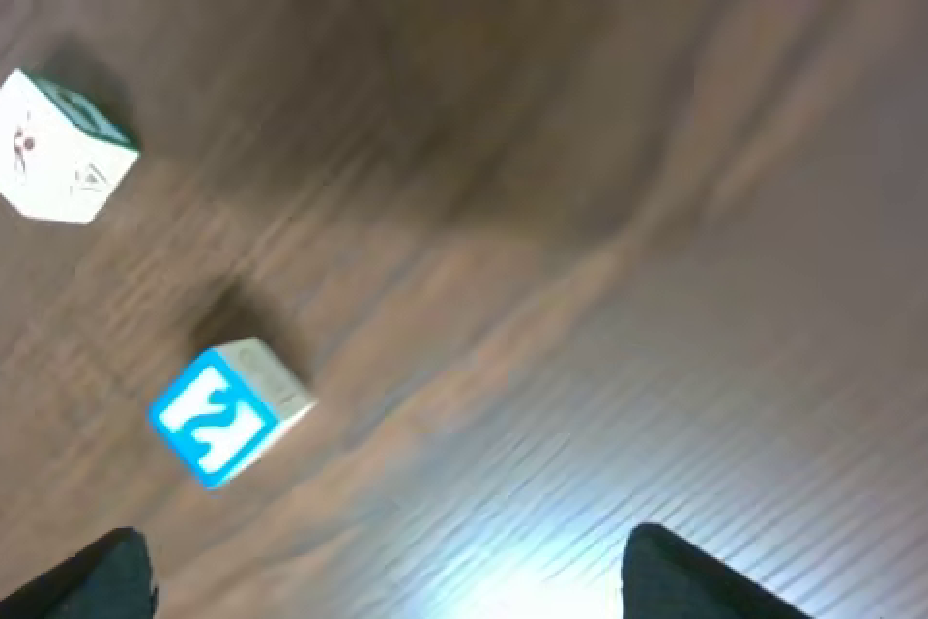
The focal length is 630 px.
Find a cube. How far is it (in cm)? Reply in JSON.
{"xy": [47, 147], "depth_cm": 17.7}
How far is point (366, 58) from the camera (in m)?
0.184
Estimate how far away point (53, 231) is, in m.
0.213
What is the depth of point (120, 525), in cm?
22.0
